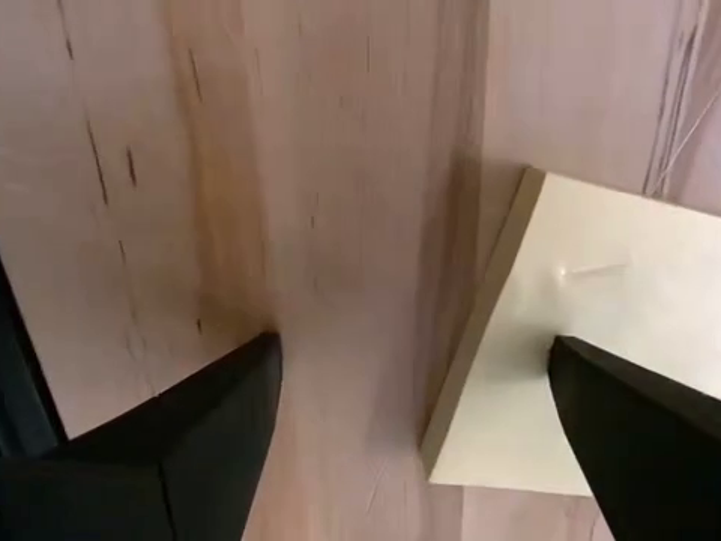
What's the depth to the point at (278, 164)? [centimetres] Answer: Estimated at 8.4cm.
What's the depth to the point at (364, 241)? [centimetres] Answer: Estimated at 9.2cm.
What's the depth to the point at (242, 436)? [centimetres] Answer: Estimated at 8.4cm.
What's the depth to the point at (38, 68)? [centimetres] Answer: Estimated at 7.4cm.
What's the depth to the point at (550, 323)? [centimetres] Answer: Estimated at 10.1cm.
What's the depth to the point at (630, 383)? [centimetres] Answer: Estimated at 7.8cm.
